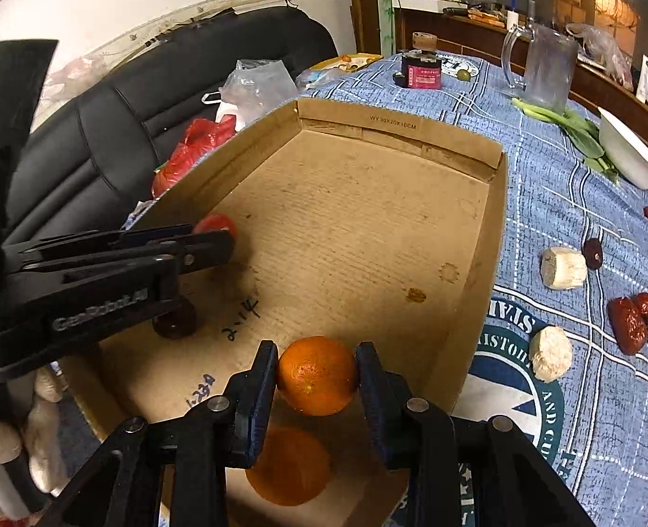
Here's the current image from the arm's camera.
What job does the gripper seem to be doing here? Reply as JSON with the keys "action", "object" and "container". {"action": "picking up or placing", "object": "orange", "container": "cardboard box"}
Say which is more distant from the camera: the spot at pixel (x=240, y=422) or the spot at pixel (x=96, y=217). It's the spot at pixel (x=96, y=217).
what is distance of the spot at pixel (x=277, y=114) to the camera Around 249 millimetres.
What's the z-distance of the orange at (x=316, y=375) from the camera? 98 millimetres, roughly.
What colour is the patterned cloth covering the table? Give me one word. Blue
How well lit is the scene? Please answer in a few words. Fairly bright and clear
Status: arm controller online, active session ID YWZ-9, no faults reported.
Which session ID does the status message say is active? The active session ID is YWZ-9.
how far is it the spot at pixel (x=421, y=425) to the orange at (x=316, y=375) My estimate is 44 millimetres.
